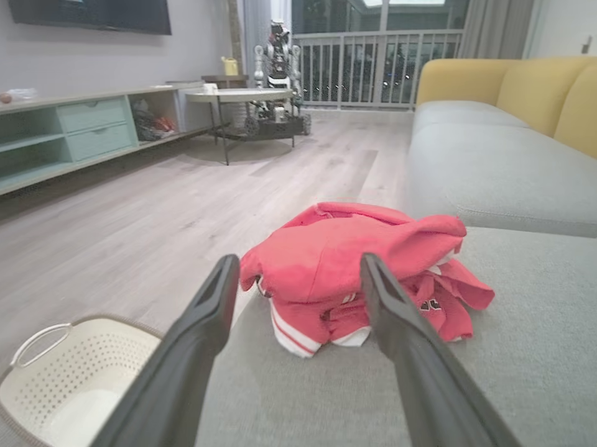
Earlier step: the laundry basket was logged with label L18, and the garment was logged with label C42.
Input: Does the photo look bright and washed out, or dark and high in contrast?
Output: The photo looks bright and somewhat washed out.
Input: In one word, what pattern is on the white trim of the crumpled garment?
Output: Stripes
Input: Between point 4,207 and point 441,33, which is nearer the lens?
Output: point 4,207
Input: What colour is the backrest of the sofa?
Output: The backrest of the sofa is yellow.
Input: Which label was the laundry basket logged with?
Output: Label L18
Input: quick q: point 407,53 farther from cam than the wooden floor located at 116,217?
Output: yes
